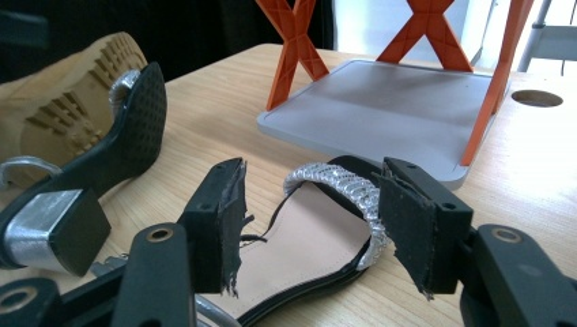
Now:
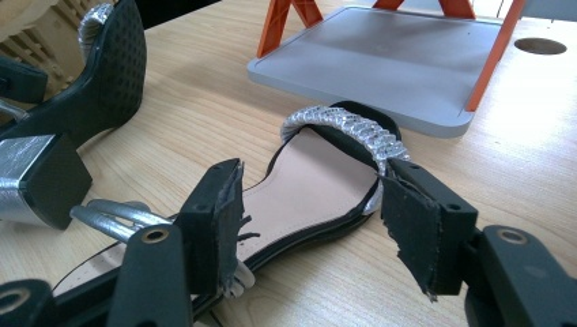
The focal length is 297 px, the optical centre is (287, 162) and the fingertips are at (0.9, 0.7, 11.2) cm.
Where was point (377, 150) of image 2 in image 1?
[368, 210]
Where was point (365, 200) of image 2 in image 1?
[359, 256]
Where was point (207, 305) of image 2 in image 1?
out of view
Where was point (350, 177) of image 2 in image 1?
[346, 232]
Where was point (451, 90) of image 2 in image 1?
[447, 143]
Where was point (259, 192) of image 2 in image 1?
[259, 247]
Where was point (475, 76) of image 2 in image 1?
[470, 130]
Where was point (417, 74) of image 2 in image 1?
[415, 127]
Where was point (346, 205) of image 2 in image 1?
[341, 260]
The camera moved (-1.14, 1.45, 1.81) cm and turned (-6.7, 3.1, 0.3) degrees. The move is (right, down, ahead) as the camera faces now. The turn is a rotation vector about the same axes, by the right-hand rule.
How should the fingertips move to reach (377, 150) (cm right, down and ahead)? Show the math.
Match in image 1: (368, 210)
Lens distortion: small
Corrected for the turn = (368, 210) rotated by (6.7, -3.1, -0.3) degrees = (350, 174)
Parallax in x = 350 - 377 = -27 px
Pixels from centre = 350 - 287 = 63 px
Depth = (focal length · move right - pixels from centre · move ahead) / parallax = (297 · (-1.14) - 63 · 1.81) / (-27) = (-338.58 - 114.03) / (-27) = -452.61 / (-27) = 16.8 cm
Right of the camera = (x - centre x) · depth / focal length = (377 - 287) · 16.8 / 297 = 5.1 cm
Down from the camera = (y - centre y) · depth / focal length = (150 - 162) · 16.8 / 297 = -0.7 cm
Offset = (right, down, depth) - fingertips = (5.1, -0.7, 16.8) - (0.9, 0.7, 11.2) = (4.2, -1.4, 5.6) cm
Would closing now pinch that exact spot? no
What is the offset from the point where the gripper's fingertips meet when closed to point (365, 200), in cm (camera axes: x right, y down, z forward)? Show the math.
Match in image 1: (359, 256)
Lens distortion: small
Corrected for the turn = (359, 256) rotated by (6.7, -3.1, -0.3) degrees = (341, 218)
Parallax in x = 341 - 365 = -24 px
Pixels from centre = 341 - 287 = 54 px
Depth = (focal length · move right - pixels from centre · move ahead) / parallax = (297 · (-1.14) - 54 · 1.81) / (-24) = (-338.58 - 97.74) / (-24) = -436.32 / (-24) = 18.2 cm
Right of the camera = (x - centre x) · depth / focal length = (365 - 287) · 18.2 / 297 = 4.8 cm
Down from the camera = (y - centre y) · depth / focal length = (200 - 162) · 18.2 / 297 = 2.3 cm
Offset = (right, down, depth) - fingertips = (4.8, 2.3, 18.2) - (0.9, 0.7, 11.2) = (3.9, 1.6, 7.0) cm
Would closing now pinch that exact spot? no
